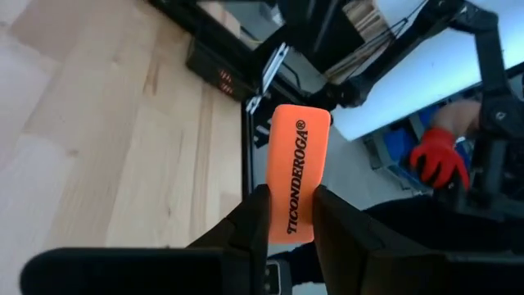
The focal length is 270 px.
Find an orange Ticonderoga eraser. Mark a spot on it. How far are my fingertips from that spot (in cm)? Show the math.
Where the fingertips would meet: at (289, 196), depth ~ 11.0 cm
Orange Ticonderoga eraser: at (296, 180), depth ~ 10.1 cm
Forward = object depth - fingertip depth = 10.1 - 11.0 = -0.9 cm
Right of the fingertips ~ 0.2 cm
Down from the fingertips ~ -0.7 cm
Total distance = sqrt(forward**2 + right**2 + down**2) = sqrt((-0.9)**2 + 0.2**2 + (-0.7)**2) = 1.2 cm
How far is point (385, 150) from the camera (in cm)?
352.6
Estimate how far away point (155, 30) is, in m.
0.44
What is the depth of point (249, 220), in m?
0.07
